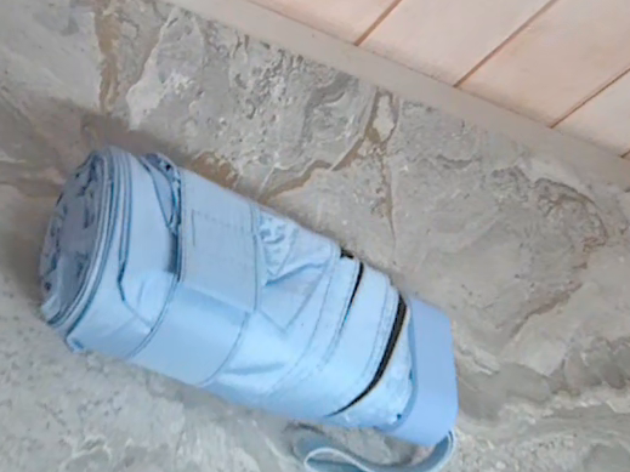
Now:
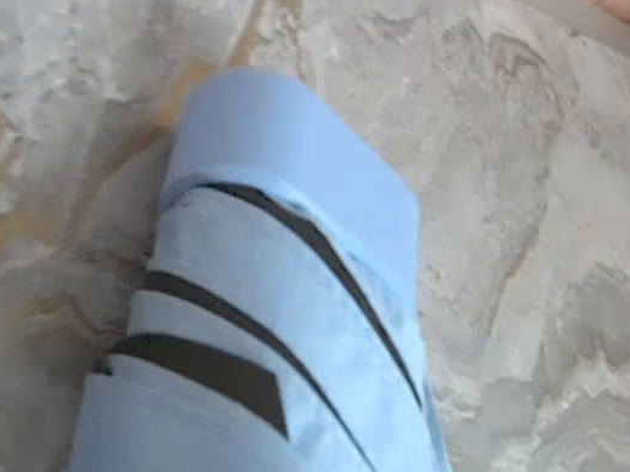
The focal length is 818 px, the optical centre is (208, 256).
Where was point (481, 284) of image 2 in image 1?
[510, 309]
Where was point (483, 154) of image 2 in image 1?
[524, 242]
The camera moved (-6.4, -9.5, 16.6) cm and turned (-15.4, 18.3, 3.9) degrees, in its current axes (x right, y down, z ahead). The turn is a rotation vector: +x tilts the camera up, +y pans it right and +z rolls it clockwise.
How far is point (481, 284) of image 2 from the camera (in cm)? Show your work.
Same point in image 1: (510, 309)
Lens distortion: small
Without the rotation = (510, 309) rotated by (15.4, -18.3, -3.9) degrees = (233, 77)
Disparity in x = 233 - 481 = -248 px
Pixels from centre = 233 - 208 = 25 px
Depth = (focal length × move right - pixels from centre × move ahead) / disparity = (818 × (-6.4) - 25 × 16.6) / (-248) = (-5235.2 - 415) / (-248) = -5650.2 / (-248) = 22.8 cm
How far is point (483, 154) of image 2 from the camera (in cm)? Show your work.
Same point in image 1: (524, 242)
Lens distortion: small, but non-square pixels can throw off triangulation
Depth ≈ 24.7 cm
